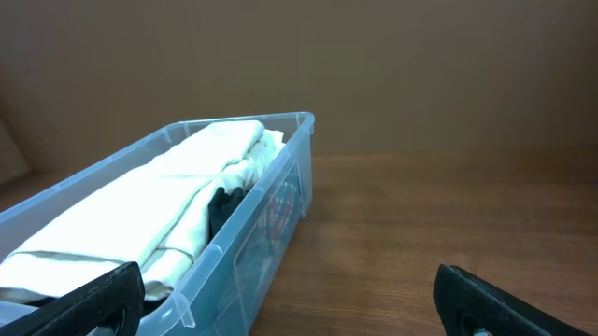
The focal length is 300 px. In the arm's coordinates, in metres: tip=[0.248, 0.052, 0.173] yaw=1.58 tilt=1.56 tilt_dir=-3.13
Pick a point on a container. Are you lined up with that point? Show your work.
Container: at (210, 307)
Going straight down, the gripper lands: below the image
Gap right in the image ≈ -0.071 m
Gap up in the image ≈ 0.071 m
Image right, in the arm's axes = (cos(yaw), sin(yaw)) = (cos(1.58), sin(1.58)) = (-0.009, 1.000)
Image up, in the arm's axes = (-sin(yaw), cos(yaw)) = (-1.000, -0.009)
Move = gap right × image right + gap up × image up = -0.071 × (-0.009, 1.000) + 0.071 × (-1.000, -0.009) = (-0.070, -0.072) m
Target = tip + move = (0.248, 0.052) + (-0.070, -0.072) = (0.178, -0.020) m
Length of the move = √((-0.070)² + (-0.072)²) = 0.100 m
Lined up (within 0.02 m)? 0.100 ≥ 0.02, so no
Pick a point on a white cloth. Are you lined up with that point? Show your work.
White cloth: at (137, 222)
Going straight down, the gripper lands: below the image
Gap right in the image ≈ -0.151 m
Gap up in the image ≈ 0.146 m
Image right, in the arm's axes = (cos(yaw), sin(yaw)) = (cos(1.58), sin(1.58)) = (-0.009, 1.000)
Image up, in the arm's axes = (-sin(yaw), cos(yaw)) = (-1.000, -0.009)
Move = gap right × image right + gap up × image up = -0.151 × (-0.009, 1.000) + 0.146 × (-1.000, -0.009) = (-0.145, -0.152) m
Target = tip + move = (0.248, 0.052) + (-0.145, -0.152) = (0.103, -0.100) m
Length of the move = √((-0.145)² + (-0.152)²) = 0.210 m
Lined up (within 0.02 m)? 0.210 ≥ 0.02, so no
